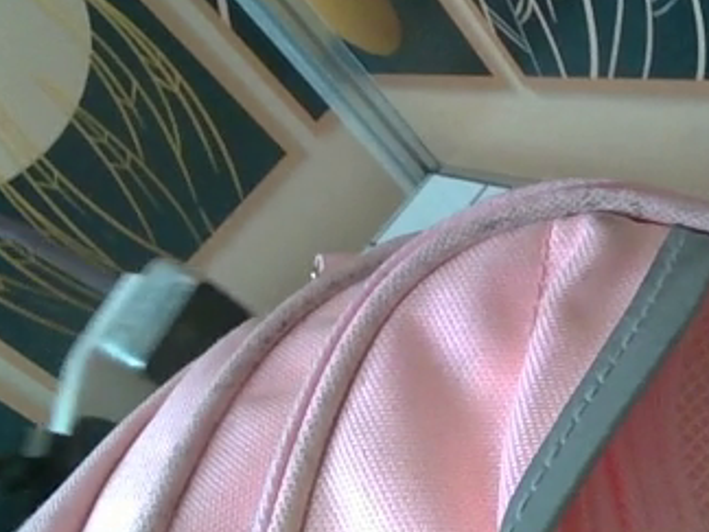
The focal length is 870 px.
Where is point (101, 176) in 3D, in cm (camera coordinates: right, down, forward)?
(-22.6, -8.1, 83.1)

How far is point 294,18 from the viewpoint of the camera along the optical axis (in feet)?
2.827

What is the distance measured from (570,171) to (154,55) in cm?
39.5

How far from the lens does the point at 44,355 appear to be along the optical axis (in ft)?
2.739

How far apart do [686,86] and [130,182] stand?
52.3 cm

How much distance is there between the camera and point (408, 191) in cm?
96.4

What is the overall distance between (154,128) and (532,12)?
0.402 meters

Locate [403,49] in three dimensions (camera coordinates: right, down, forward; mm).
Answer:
(46, -194, 784)

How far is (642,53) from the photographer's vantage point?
0.532 meters

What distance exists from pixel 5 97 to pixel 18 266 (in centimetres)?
14.6

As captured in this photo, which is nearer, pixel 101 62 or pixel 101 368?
pixel 101 368

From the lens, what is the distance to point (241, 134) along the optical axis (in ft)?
2.892

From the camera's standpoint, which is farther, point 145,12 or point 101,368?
point 145,12

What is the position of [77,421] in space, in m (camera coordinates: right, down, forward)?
(-0.091, 0.052, 0.303)

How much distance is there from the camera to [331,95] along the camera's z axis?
0.906 m

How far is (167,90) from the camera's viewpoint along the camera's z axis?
0.843 metres

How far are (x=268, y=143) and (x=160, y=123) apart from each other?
10.6 cm

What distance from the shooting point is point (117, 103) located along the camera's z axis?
826mm

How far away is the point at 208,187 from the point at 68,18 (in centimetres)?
19.0

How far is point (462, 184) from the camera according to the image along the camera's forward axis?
85.8cm
